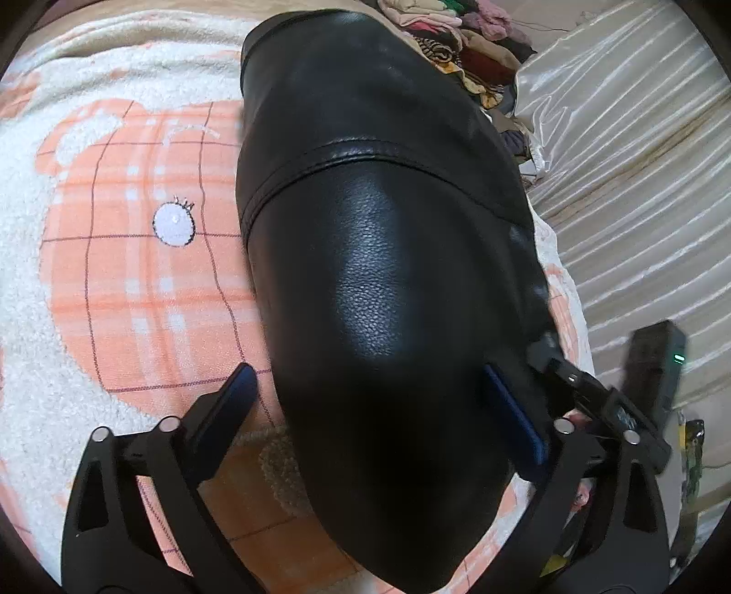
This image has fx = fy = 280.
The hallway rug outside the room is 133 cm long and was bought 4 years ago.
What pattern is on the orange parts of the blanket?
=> Plaid, with dark crossing lines
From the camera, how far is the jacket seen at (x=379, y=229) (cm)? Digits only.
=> 8.4
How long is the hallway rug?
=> 133 cm
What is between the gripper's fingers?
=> A black leather-like item
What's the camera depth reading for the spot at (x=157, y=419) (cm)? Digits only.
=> 8.7
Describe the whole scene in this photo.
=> A black, leather-like item with a stitched seam lies on a fluffy white blanket with orange shapes, between the dark fingers of a gripper. Behind it is a pile of folded clothes or fabrics in mixed colours. Shiny, pale, pleated fabric hangs on the right.
